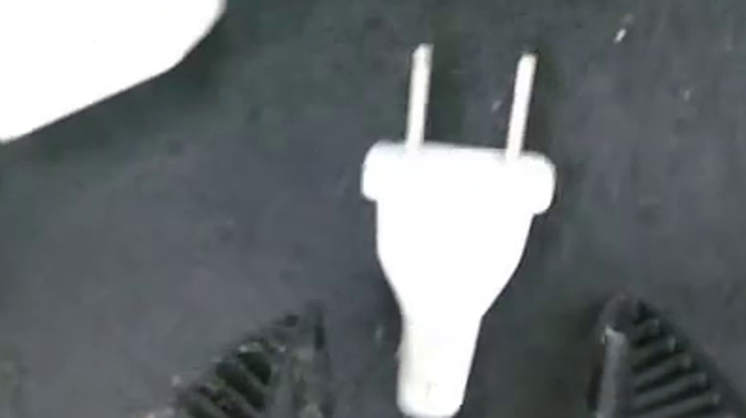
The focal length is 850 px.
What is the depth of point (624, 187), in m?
0.118
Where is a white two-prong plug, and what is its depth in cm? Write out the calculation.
Location: (458, 206)
Endpoints: (362, 188), (519, 257)
Apparent size = sqrt((519 - 362)^2 + (257 - 188)^2) = 171 px
Physical size ≈ 2.3 cm
Distance = focal length * physical size / apparent size = 850 * 2.3 / 171 = 11.4 cm
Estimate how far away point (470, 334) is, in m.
0.122
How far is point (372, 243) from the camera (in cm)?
12.5
